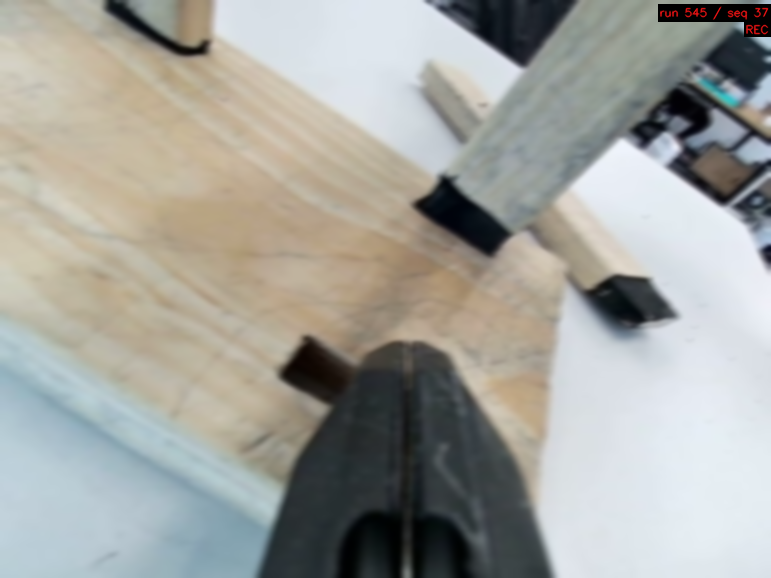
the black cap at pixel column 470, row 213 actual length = 3.6 centimeters.
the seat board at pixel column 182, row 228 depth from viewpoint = 9.7 centimeters.
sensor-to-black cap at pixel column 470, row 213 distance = 14.5 centimeters.
